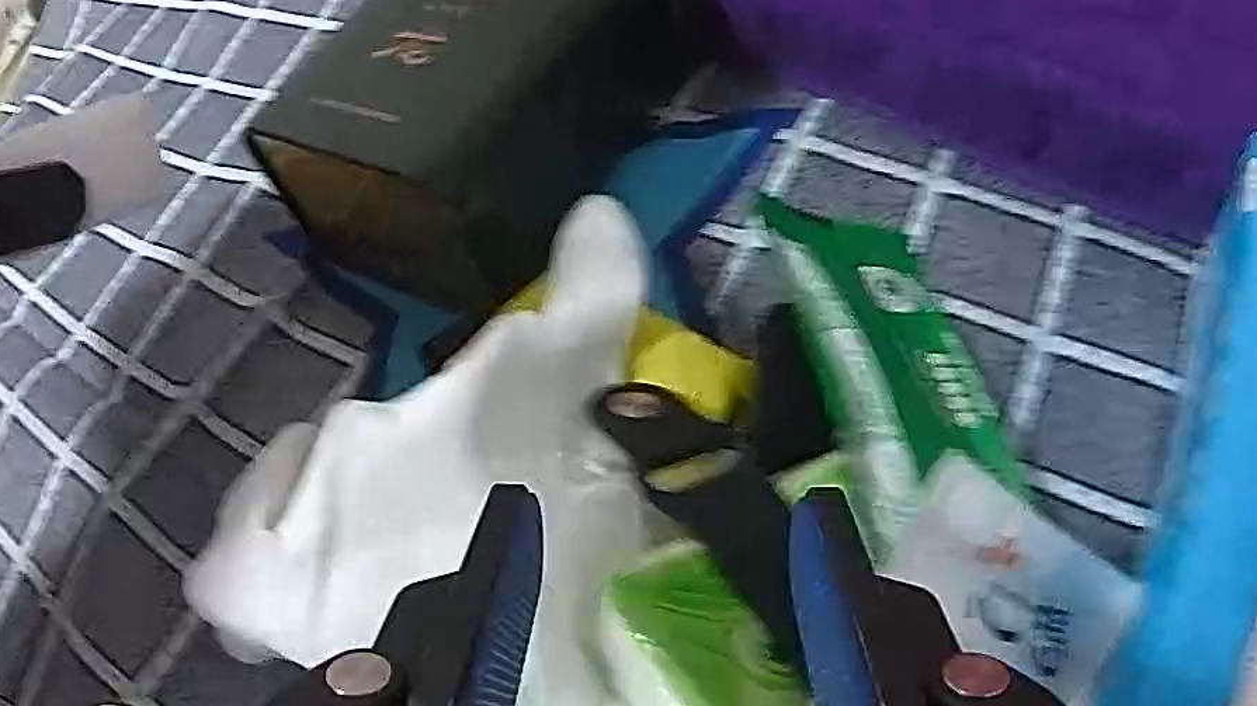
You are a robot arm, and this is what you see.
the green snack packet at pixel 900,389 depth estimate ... 18 cm.
